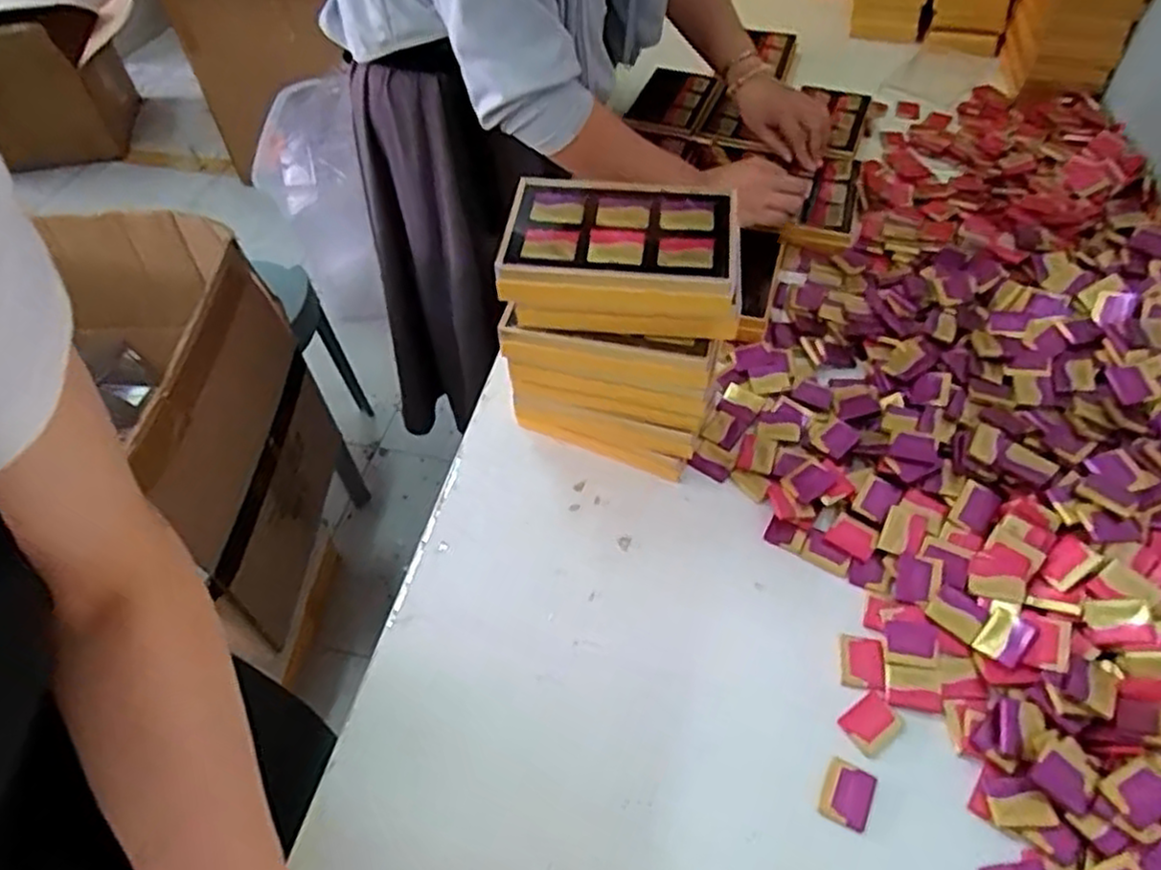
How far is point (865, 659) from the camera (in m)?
0.57
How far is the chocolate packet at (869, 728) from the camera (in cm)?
54.5
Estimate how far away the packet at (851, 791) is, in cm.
51.8
